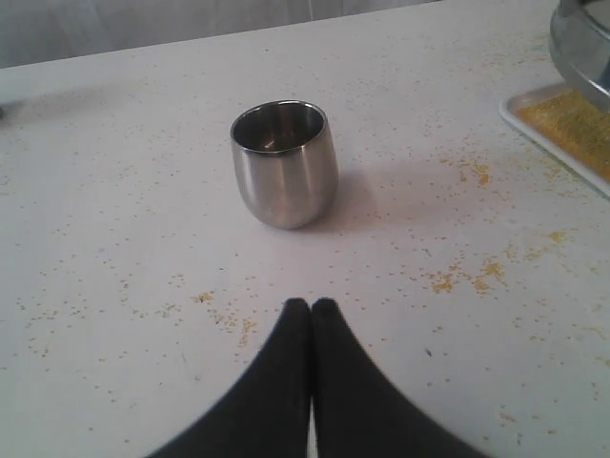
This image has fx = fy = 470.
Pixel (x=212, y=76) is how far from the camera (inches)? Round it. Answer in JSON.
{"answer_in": 23}

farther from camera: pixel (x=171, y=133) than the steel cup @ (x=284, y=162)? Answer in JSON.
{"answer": true}

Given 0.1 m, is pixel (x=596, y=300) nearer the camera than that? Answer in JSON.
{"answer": false}

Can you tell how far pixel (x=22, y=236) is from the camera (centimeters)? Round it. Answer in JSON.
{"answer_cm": 38}

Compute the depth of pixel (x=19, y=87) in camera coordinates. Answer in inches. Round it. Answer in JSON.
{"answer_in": 24}

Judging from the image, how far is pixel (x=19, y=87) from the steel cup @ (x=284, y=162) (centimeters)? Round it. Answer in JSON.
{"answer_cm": 49}

